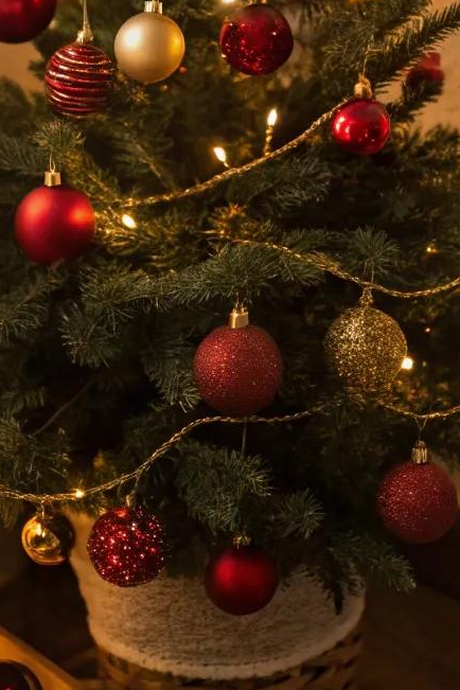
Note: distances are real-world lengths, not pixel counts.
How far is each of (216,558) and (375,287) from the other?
0.27 meters

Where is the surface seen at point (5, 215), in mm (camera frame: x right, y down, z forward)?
(-212, -122, 1522)

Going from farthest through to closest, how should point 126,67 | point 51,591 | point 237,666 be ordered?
1. point 51,591
2. point 237,666
3. point 126,67

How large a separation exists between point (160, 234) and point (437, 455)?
13.9 inches

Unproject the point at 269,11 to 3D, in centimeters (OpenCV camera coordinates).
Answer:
(3, -27, 130)

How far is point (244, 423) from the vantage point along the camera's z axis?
142 centimetres

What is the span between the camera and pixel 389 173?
4.96 feet

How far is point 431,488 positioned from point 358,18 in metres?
0.41

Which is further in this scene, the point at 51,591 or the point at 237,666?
the point at 51,591

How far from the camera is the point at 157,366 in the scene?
1.39 m

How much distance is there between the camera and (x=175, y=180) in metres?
1.43

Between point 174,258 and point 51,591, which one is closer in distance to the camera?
point 174,258

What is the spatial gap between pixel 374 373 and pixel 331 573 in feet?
0.64

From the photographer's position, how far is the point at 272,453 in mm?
1465

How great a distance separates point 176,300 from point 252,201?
0.14 meters

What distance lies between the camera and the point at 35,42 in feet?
5.06

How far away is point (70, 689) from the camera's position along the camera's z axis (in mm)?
1549

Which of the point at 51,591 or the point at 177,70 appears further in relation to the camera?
the point at 51,591

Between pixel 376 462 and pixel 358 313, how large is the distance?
172 mm

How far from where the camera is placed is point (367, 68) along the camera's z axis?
1432mm

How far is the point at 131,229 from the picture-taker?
1382mm

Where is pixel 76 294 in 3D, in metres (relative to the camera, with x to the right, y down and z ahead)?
(-0.14, -0.05, 1.45)

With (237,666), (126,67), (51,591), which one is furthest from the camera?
(51,591)
